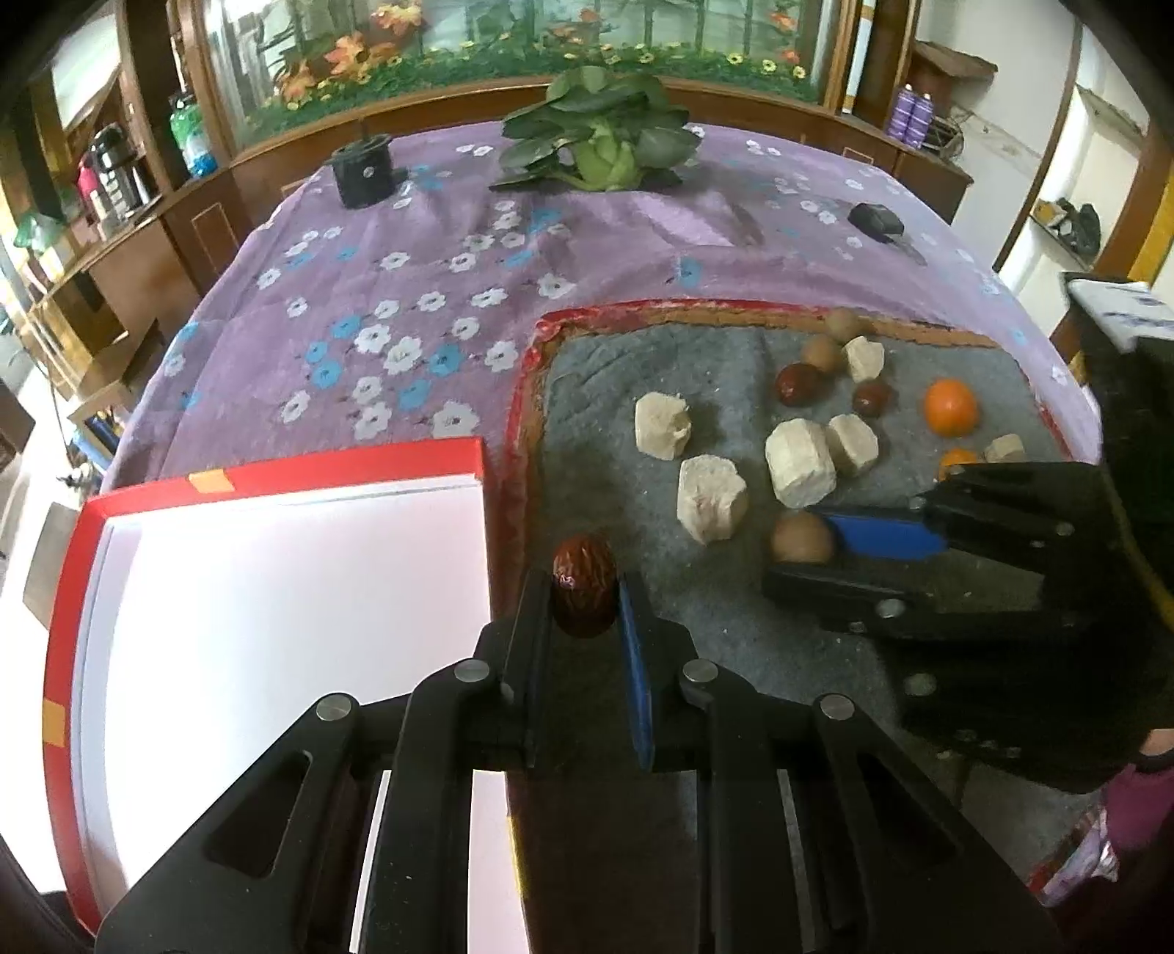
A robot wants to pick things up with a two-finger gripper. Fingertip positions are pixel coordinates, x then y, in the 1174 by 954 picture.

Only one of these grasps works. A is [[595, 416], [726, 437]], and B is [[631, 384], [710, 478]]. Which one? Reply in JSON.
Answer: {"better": "A", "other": "blocked"}

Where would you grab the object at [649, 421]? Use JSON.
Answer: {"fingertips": [[608, 418], [712, 444]]}

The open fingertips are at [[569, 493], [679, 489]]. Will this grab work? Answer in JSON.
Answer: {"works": false, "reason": "finger_hits_object"}

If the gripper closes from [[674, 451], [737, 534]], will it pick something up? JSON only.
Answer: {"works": false, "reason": "blocked"}

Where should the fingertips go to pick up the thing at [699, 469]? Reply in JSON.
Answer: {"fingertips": [[663, 544], [745, 468]]}

